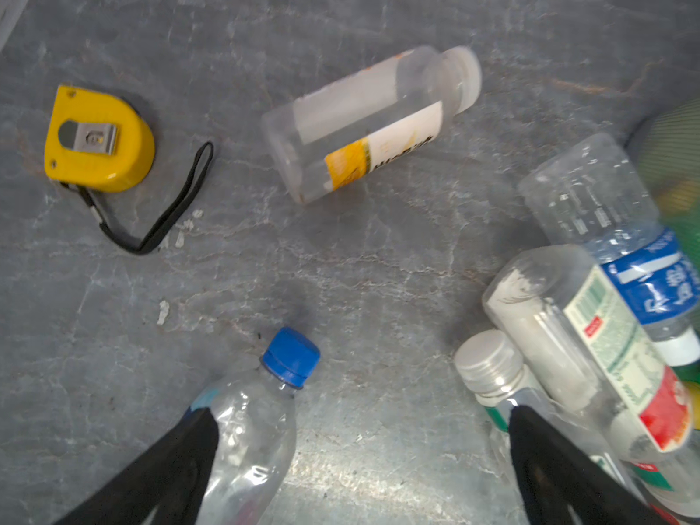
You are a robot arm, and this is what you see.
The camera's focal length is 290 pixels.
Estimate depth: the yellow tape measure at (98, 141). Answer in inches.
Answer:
7.5 in
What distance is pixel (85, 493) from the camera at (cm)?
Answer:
19.4 cm
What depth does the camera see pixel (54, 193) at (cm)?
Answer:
20.6 cm
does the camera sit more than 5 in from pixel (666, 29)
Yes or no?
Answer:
yes
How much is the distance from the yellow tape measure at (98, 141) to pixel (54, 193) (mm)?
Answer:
54 mm
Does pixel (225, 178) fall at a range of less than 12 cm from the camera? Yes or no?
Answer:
no
